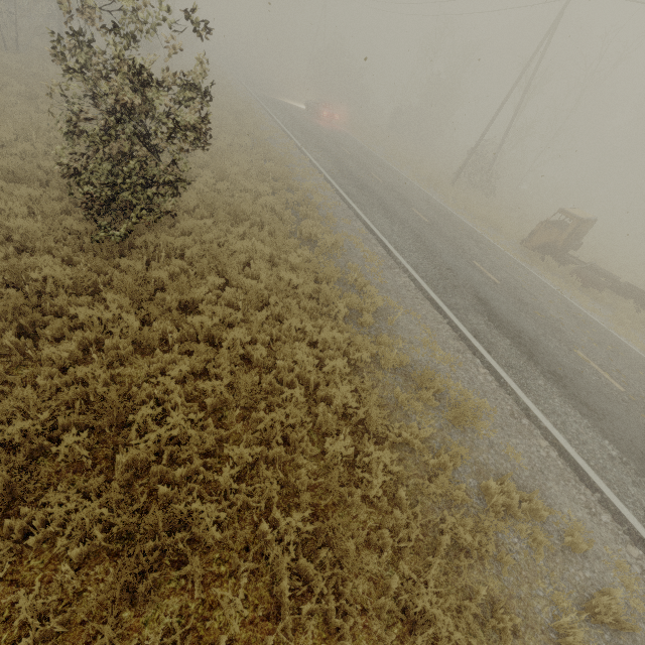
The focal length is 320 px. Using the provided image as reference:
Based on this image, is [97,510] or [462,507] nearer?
[97,510]

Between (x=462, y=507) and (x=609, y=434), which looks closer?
(x=462, y=507)

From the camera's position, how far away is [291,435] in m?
5.21

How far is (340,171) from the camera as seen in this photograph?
1822 cm

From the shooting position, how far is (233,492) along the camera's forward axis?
4.70 meters

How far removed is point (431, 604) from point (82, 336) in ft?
22.1

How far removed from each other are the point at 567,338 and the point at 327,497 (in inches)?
379

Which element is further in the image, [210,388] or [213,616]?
[210,388]

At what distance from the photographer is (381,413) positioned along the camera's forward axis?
19.3 feet

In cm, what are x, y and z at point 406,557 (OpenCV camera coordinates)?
(119, 333, 457)

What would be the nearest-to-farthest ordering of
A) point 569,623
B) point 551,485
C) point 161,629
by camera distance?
point 161,629, point 569,623, point 551,485

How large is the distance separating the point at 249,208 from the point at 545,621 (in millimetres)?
11551

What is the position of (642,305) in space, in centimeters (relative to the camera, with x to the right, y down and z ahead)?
(1414, -73, 1425)

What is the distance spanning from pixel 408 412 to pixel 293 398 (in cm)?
244

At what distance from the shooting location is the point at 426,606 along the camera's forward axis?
3865 millimetres

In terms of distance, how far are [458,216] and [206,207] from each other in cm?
1401

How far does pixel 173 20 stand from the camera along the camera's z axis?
5.23 meters

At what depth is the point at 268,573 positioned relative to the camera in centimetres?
410

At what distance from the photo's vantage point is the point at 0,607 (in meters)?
3.30

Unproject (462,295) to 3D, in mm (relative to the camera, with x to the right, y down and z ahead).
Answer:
(4599, -880, 10625)

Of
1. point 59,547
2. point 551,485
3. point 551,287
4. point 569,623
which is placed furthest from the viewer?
point 551,287
